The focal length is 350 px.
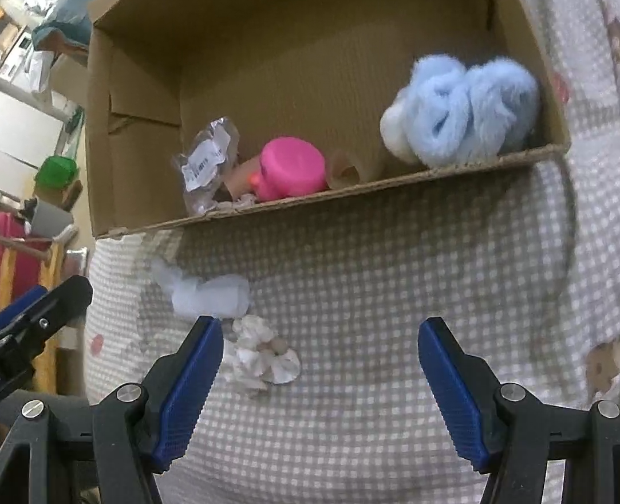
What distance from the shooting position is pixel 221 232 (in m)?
0.255

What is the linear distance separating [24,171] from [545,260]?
281.5cm

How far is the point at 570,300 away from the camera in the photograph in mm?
123

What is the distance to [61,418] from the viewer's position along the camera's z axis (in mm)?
67

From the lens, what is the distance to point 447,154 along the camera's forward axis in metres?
0.130

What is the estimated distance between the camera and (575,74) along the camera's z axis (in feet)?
0.487

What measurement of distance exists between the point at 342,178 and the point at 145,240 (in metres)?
0.202

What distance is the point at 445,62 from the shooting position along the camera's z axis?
0.140 m

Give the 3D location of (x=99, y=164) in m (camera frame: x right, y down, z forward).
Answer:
(-0.159, -0.063, 0.225)

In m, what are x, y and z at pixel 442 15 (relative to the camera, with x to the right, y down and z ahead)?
(0.089, -0.159, 0.187)

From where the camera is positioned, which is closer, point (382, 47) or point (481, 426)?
point (481, 426)

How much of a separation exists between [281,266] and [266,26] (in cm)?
19.8

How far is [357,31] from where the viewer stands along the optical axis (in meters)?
0.215

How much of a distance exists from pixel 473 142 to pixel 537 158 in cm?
2.7

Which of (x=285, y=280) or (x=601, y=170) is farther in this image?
(x=285, y=280)

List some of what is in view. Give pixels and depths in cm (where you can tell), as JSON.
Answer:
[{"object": "clear plastic packet", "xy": [205, 165]}, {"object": "pink toy", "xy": [293, 168], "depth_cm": 21.3}, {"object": "small pale scrunchie", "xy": [264, 354], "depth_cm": 20.0}]

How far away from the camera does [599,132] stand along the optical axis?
0.487 ft
